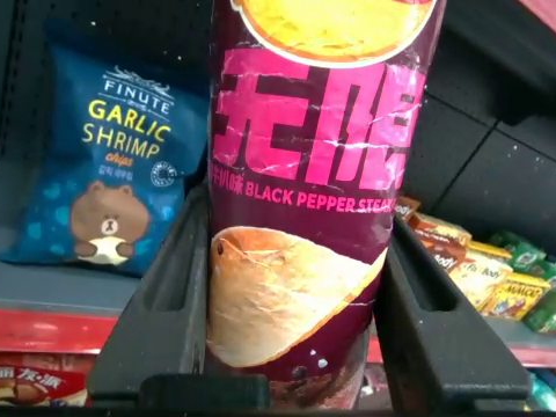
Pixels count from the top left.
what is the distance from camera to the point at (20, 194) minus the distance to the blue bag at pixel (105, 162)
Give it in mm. about 91 mm
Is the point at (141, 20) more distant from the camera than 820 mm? nope
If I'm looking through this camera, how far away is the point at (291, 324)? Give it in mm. about 91 mm
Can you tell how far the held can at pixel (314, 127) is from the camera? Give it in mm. about 78 mm
